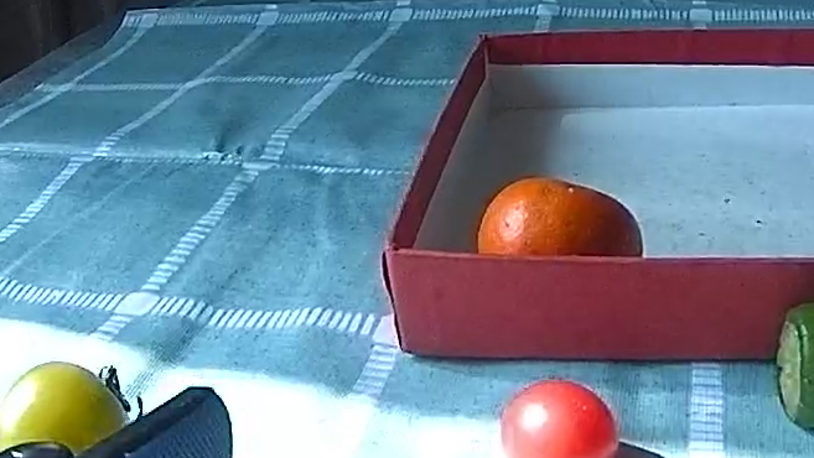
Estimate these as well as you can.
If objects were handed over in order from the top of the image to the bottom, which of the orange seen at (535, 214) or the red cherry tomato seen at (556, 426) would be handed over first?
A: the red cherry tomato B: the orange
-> B
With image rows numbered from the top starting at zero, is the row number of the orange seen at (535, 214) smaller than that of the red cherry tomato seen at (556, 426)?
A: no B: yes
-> B
